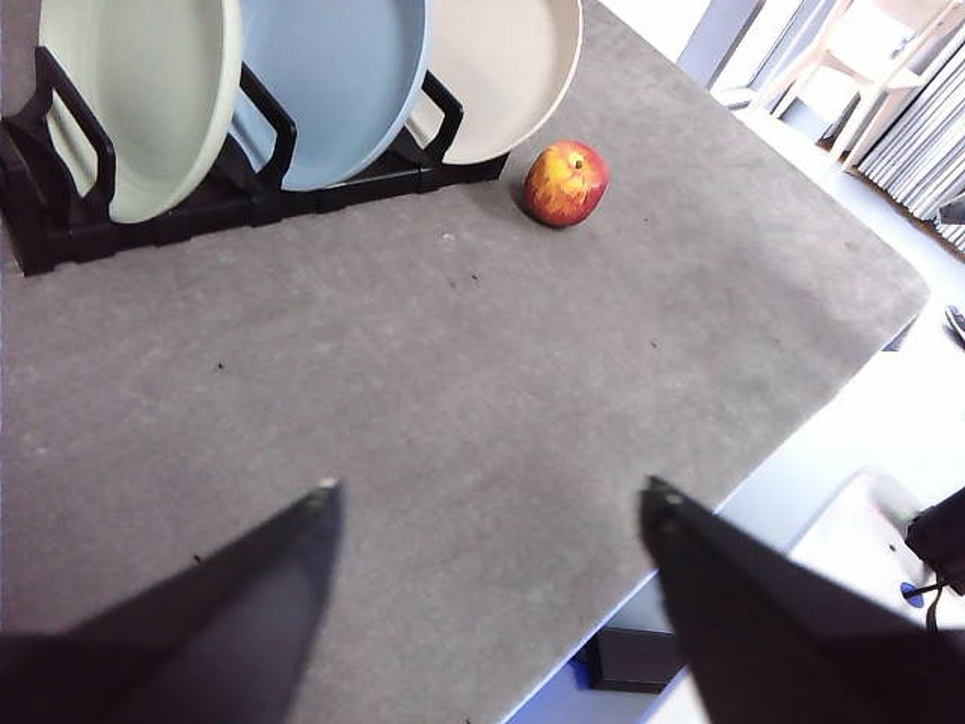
Looking at the apple, how wide is it, in centimeters? Just the number.
6.8
Camera-to-green plate range, in centimeters? Just the number.
43.8
